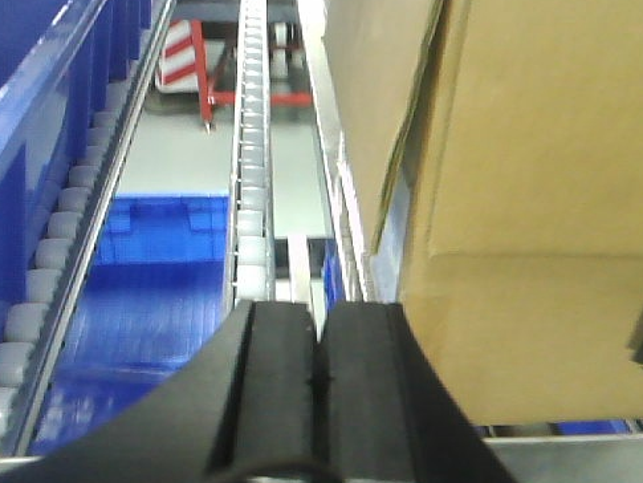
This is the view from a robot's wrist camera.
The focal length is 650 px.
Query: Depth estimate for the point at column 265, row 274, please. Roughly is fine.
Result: 53 cm from the camera.
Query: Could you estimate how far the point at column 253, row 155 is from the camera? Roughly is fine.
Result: About 69 cm from the camera.
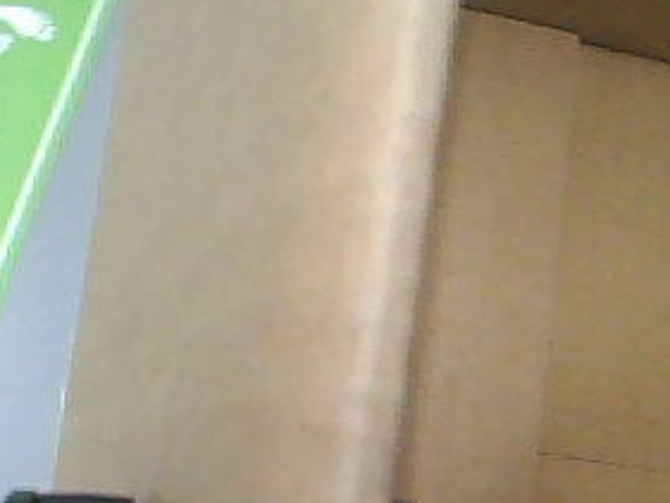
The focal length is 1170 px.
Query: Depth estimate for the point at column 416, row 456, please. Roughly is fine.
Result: 33 cm from the camera.
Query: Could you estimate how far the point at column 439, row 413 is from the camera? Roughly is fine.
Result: About 34 cm from the camera.
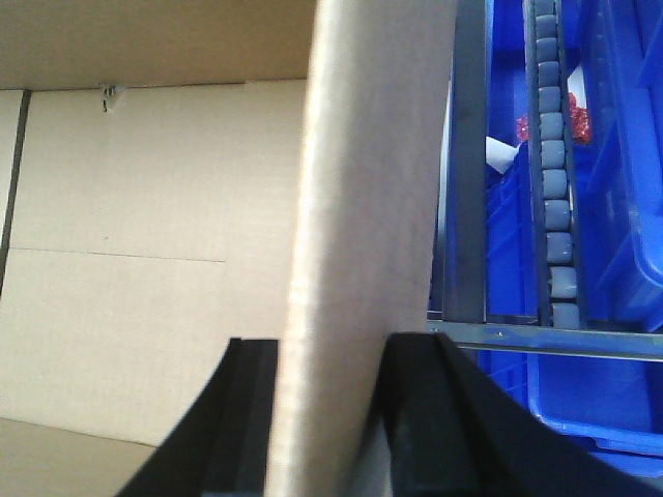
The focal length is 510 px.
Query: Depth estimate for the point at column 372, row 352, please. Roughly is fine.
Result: 10 cm from the camera.
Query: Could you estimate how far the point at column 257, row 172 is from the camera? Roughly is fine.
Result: About 35 cm from the camera.
